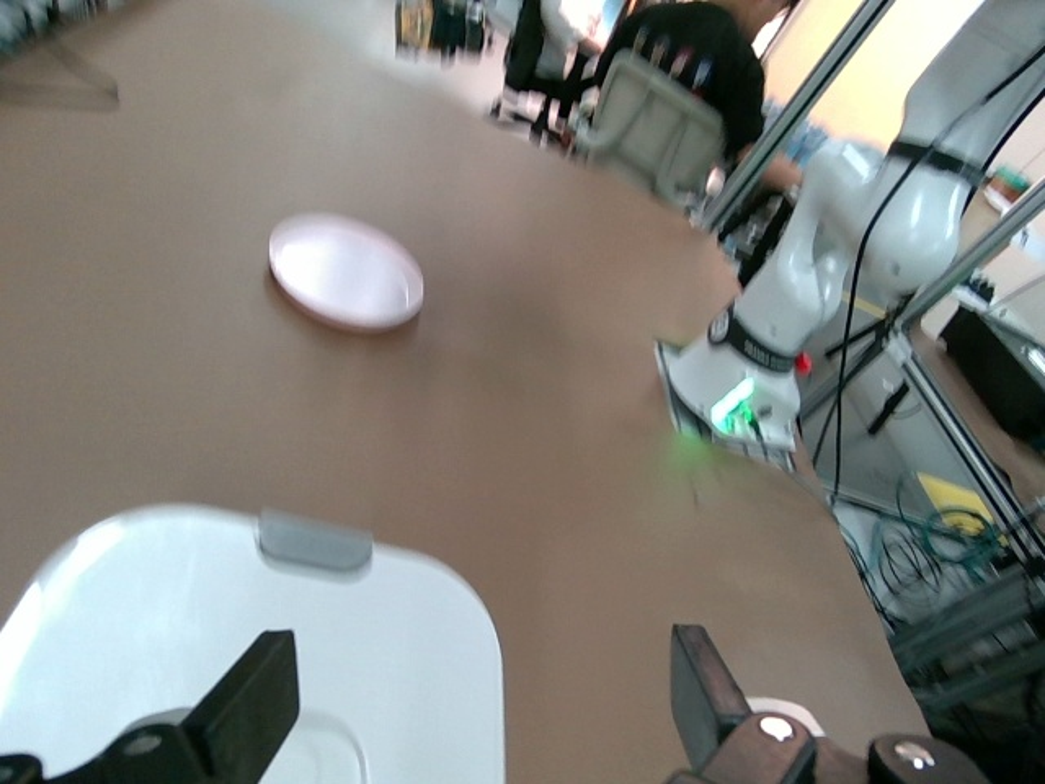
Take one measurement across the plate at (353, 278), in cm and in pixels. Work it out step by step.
True size ≈ 18.5 cm
Edges: (270, 248), (421, 299)
Size in the image = √((421 − 270)² + (299 − 248)²) = 159 px
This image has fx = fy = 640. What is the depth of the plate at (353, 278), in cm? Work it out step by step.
Distance = focal length × true size ÷ size in the image = 640 × 18.5 ÷ 159 = 74.5 cm
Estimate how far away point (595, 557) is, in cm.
66.7
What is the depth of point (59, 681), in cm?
26.1
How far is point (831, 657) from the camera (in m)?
0.73
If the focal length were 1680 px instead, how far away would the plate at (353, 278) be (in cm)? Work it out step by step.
Distance = focal length × true size ÷ size in the image = 1680 × 18.5 ÷ 159 = 195.5 cm
